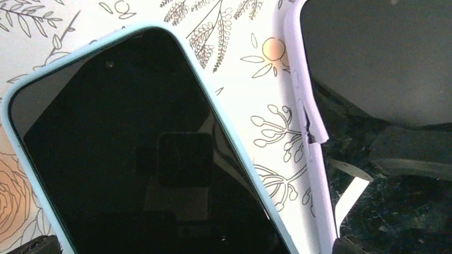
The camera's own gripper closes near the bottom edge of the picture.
I need to move sideways to line up with the phone near 172,233, and the move is 1.0 cm to the left.
Moving straight along its axis, the tool tip reaches the level of the phone near 172,233 after 1.5 cm.
